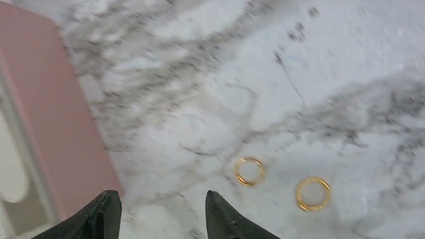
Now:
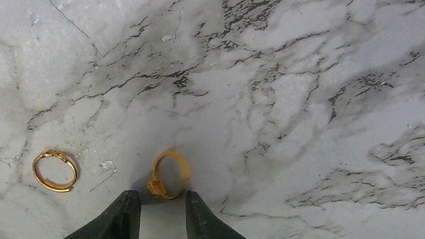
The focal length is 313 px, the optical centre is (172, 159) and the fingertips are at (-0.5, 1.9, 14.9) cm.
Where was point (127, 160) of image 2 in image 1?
[298, 176]
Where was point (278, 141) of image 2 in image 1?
[409, 189]
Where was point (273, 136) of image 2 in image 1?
[407, 185]
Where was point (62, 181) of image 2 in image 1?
[249, 179]
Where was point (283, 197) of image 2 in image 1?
[405, 232]
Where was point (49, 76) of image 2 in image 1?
[269, 114]
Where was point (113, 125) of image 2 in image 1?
[297, 152]
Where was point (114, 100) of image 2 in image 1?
[304, 136]
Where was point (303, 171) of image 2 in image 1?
out of view
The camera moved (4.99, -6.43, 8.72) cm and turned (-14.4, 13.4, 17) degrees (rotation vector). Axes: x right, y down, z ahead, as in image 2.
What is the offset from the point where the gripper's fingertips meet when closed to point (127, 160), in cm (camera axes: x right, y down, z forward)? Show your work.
In image 1: (298, 176)
Lens distortion: small
With the camera's turn undone = (298, 176) rotated by (14.4, -13.4, -17) degrees = (210, 73)
Shift in y = 73 − 160 = -87 px
Pixels from centre = 73 − 159 = -86 px
Depth = (focal length × move down − pixels from centre × move ahead) ÷ shift = (313 × (-6.43) − (-86) × 8.72) ÷ (-87) = (-2012.59 − (-749.92)) ÷ (-87) = -1262.67 ÷ (-87) = 14.5 cm
Right of the camera = (x − centre x) × depth ÷ focal length = (127 − 172) × 14.5 ÷ 313 = -2.1 cm
Down from the camera = (y − centre y) × depth ÷ focal length = (160 − 159) × 14.5 ÷ 313 = 0.0 cm
From the fingertips = (right, down, depth) − fingertips = (-2.1, 0.0, 14.5) − (-0.5, 1.9, 14.9) = (-1.6, -1.9, -0.4) cm
Between the fingers? maybe
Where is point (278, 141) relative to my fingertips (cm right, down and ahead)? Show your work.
In image 1: (409, 189)
Lens distortion: small
With the camera's turn undone = (409, 189) rotated by (14.4, -13.4, -17) degrees = (303, 58)
Shift in y = 58 − 141 = -83 px
Pixels from centre = 58 − 159 = -101 px
Depth = (focal length × move down − pixels from centre × move ahead) ÷ shift = (313 × (-6.43) − (-101) × 8.72) ÷ (-83) = (-2012.59 − (-880.72)) ÷ (-83) = -1131.87 ÷ (-83) = 13.6 cm
Right of the camera = (x − centre x) × depth ÷ focal length = (278 − 172) × 13.6 ÷ 313 = 4.6 cm
Down from the camera = (y − centre y) × depth ÷ focal length = (141 − 159) × 13.6 ÷ 313 = -0.8 cm
From the fingertips = (right, down, depth) − fingertips = (4.6, -0.8, 13.6) − (-0.5, 1.9, 14.9) = (5.1, -2.7, -1.3) cm
Between the fingers? no
